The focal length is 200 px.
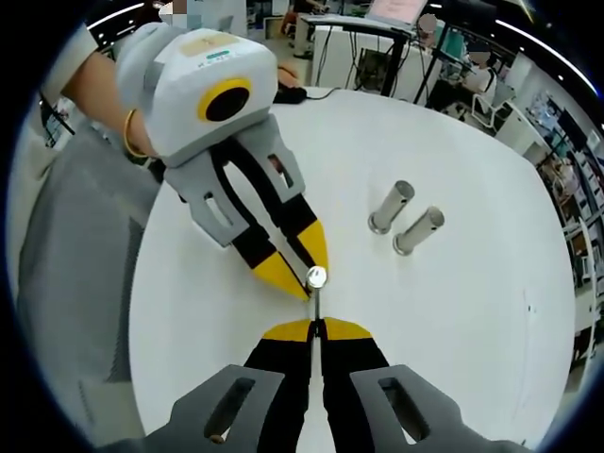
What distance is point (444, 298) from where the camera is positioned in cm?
17.5

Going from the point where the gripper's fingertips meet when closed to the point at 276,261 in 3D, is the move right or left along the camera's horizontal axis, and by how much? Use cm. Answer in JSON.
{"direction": "left", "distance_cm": 2.6}

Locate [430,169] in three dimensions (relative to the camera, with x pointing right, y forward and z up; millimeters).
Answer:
(184, 259, 94)

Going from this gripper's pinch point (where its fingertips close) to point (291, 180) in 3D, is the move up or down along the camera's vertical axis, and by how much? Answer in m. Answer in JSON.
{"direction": "up", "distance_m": 0.096}

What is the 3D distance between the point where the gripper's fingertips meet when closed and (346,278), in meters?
0.065

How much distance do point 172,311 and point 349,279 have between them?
7.08 inches

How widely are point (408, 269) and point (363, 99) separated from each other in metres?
0.342

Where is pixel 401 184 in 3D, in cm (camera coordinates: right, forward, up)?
(7.6, 15.3, 3.9)

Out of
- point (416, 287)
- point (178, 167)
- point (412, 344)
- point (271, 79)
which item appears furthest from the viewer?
point (416, 287)

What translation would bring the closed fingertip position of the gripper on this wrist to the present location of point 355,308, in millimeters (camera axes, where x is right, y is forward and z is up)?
(36, 44, -9)

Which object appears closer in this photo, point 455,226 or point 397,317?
point 397,317

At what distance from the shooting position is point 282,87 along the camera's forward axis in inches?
11.09

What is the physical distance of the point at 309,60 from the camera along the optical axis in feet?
7.458

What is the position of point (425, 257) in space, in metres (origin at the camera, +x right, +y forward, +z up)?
(0.126, 0.195, -0.030)

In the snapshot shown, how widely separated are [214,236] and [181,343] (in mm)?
127

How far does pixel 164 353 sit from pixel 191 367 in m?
0.034

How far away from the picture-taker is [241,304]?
163 millimetres

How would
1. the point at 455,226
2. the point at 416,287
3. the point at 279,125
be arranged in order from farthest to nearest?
the point at 279,125 → the point at 455,226 → the point at 416,287

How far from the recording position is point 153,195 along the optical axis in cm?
20.9

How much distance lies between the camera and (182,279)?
6.55 inches

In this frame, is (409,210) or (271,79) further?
(409,210)

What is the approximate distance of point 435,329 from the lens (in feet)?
0.525

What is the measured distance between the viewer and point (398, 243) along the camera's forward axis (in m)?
0.193

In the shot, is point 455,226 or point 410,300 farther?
point 455,226

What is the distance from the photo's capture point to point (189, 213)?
199mm

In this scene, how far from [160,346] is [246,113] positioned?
0.219 meters

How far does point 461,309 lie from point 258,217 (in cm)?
25.5
